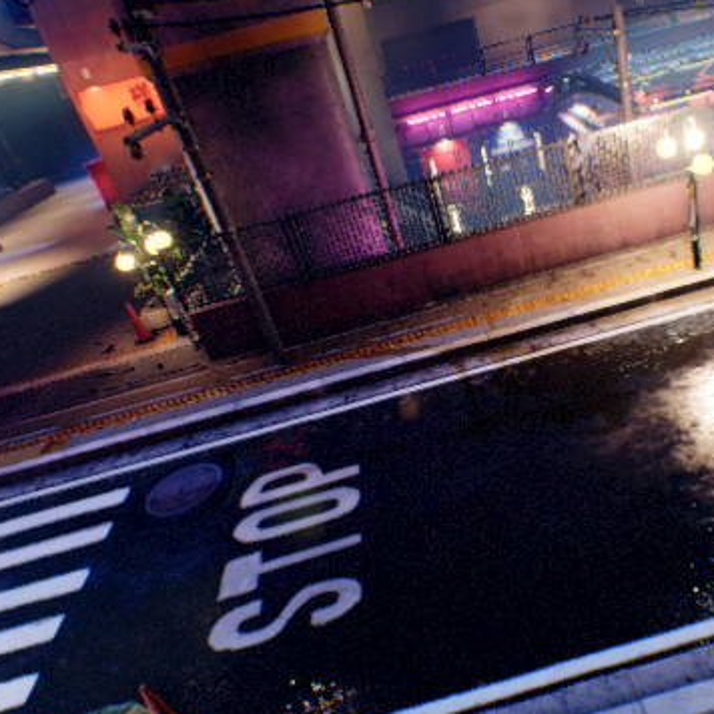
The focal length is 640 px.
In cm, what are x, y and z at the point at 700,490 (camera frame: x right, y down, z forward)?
(359, 139, 617)

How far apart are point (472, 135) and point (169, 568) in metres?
29.2

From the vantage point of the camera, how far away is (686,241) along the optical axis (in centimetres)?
1085

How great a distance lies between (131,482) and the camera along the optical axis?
33.1 feet

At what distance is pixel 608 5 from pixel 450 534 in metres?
53.5

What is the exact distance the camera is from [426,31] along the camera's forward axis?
166 feet

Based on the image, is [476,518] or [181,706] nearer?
[181,706]

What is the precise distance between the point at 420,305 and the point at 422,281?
0.46 m

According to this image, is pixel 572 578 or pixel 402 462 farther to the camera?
pixel 402 462

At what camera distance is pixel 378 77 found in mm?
27476

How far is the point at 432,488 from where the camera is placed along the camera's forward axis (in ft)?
25.2

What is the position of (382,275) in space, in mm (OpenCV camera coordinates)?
(531, -1465, 11628)

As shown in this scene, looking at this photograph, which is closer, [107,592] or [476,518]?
[476,518]

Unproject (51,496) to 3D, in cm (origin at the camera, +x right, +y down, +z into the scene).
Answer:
(-436, 205, 1047)

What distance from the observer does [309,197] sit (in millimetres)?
12673

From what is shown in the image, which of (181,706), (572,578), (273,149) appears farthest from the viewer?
(273,149)

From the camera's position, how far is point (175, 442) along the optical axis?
421 inches

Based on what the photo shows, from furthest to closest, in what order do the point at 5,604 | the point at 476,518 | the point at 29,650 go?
the point at 5,604 → the point at 29,650 → the point at 476,518

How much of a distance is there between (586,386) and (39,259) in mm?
21964

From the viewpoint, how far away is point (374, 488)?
805 centimetres

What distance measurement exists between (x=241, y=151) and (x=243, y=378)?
4218 millimetres

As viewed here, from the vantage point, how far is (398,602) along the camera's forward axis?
6.37m

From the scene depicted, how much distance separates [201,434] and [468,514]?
201 inches
